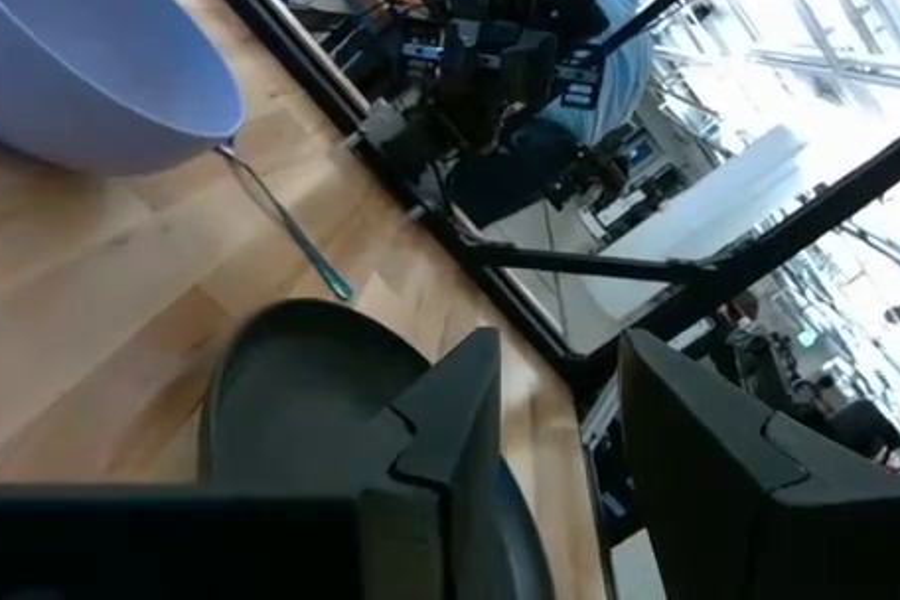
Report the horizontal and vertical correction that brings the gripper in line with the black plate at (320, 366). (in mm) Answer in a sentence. The in-plane displacement between the gripper axis and the black plate amounts to 127 mm to the left and 144 mm down.
